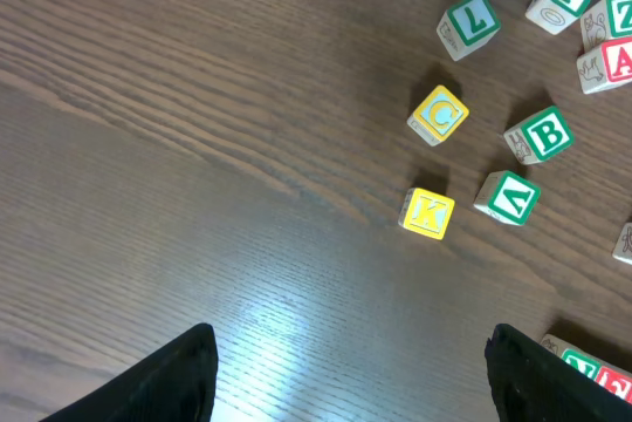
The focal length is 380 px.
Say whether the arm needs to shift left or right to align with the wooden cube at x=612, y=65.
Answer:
right
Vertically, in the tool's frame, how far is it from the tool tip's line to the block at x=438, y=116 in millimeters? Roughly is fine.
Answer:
14 mm up
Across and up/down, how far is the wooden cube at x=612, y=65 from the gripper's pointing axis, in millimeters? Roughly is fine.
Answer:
187 mm right / 48 mm up
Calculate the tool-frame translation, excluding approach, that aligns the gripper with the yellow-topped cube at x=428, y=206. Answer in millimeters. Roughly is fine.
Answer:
57 mm right / 44 mm down
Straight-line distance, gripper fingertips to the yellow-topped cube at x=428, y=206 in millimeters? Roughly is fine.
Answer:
about 187 mm
